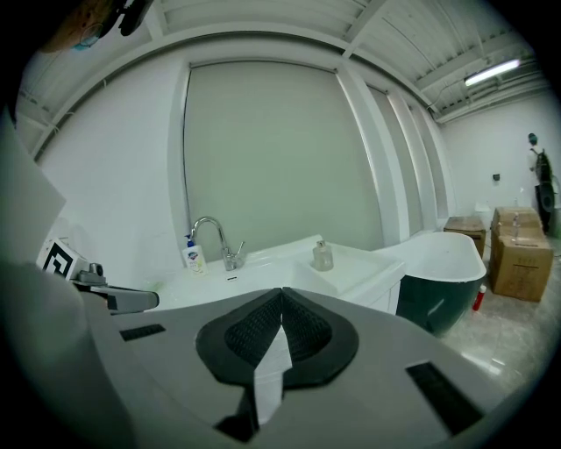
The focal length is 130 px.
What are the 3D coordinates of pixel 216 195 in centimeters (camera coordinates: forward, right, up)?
(74.7, -39.7, 16.7)

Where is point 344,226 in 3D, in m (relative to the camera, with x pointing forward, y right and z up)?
(0.981, 0.483, -0.025)

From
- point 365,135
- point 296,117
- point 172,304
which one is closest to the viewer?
point 172,304

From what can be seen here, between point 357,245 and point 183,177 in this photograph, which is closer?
point 183,177

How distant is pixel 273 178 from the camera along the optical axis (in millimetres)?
835

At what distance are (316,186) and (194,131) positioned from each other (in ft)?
3.116

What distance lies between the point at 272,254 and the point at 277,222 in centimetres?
23.7

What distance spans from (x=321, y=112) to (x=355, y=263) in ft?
4.041

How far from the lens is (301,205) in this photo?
2.902ft

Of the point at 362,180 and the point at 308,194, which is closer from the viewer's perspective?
the point at 308,194

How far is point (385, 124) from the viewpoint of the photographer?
3.056 ft

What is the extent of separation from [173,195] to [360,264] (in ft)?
3.043

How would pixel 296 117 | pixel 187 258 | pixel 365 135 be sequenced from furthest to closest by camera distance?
pixel 365 135, pixel 296 117, pixel 187 258

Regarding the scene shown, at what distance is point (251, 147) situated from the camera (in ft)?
2.607

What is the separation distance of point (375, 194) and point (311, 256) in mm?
992

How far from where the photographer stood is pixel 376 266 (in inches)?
14.09

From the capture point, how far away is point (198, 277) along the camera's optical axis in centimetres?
52.5

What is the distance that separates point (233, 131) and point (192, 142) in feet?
0.942

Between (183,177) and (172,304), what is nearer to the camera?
(172,304)

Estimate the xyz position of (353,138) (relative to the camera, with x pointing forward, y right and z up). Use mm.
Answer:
(1032, 669, 793)

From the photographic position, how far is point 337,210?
3.161ft

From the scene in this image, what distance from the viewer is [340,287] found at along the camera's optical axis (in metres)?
0.326

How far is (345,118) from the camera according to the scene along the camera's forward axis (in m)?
1.015
